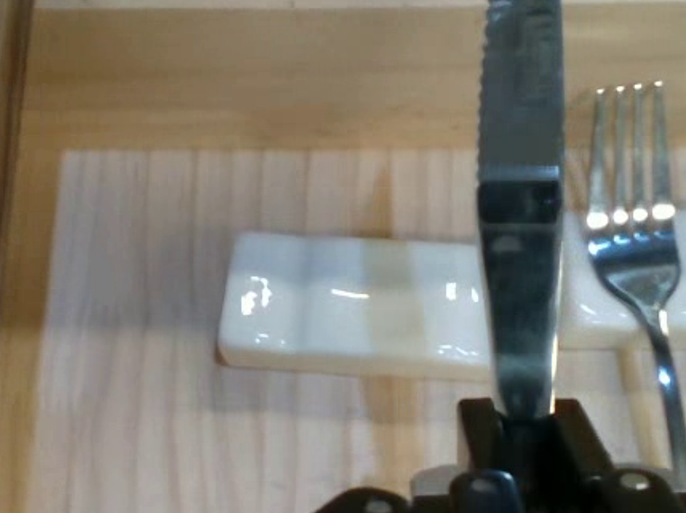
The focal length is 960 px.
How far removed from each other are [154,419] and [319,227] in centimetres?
8.7

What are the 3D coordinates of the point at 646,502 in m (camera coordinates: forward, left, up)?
(0.131, -0.041, -0.034)

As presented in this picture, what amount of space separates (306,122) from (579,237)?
0.098 m

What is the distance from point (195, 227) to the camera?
343mm

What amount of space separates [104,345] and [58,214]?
2.07 inches

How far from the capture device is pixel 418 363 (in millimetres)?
307

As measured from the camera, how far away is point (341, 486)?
31.2cm

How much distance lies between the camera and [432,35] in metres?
0.277

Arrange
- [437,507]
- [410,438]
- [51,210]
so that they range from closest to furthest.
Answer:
[437,507] < [410,438] < [51,210]

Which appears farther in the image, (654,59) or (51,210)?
(51,210)

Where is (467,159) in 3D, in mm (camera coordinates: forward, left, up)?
(346, -45, 35)

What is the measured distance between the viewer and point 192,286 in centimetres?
33.6

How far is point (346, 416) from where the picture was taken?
0.319 metres

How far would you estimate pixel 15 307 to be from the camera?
33.7 cm

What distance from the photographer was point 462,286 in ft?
1.022

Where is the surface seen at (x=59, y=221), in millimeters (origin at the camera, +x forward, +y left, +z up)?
(347, 101, 12)

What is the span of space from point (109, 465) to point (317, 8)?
16.2cm

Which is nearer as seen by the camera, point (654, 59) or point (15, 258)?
point (654, 59)

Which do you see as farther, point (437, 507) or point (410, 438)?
point (410, 438)

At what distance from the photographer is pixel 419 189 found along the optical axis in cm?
34.3

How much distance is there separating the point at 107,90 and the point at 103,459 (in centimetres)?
12.0

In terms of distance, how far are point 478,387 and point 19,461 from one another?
15.4 cm

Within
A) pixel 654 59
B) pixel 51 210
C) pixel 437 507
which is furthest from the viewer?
pixel 51 210
